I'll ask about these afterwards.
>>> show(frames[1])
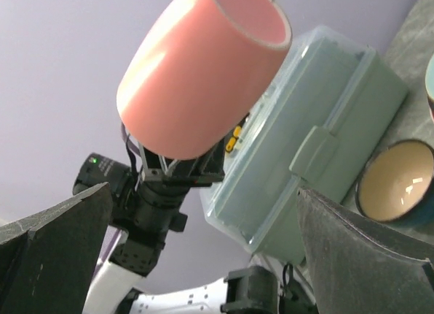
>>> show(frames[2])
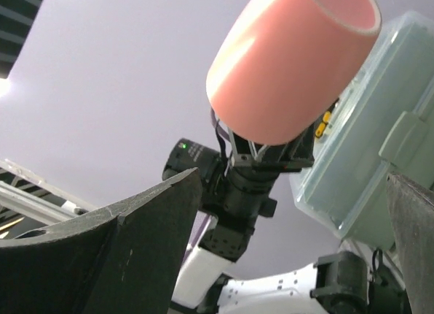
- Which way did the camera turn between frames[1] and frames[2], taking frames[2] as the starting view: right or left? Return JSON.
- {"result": "right"}
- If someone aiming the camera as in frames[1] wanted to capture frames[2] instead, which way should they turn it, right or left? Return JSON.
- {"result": "left"}
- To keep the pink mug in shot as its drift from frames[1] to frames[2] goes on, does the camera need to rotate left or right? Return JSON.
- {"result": "right"}
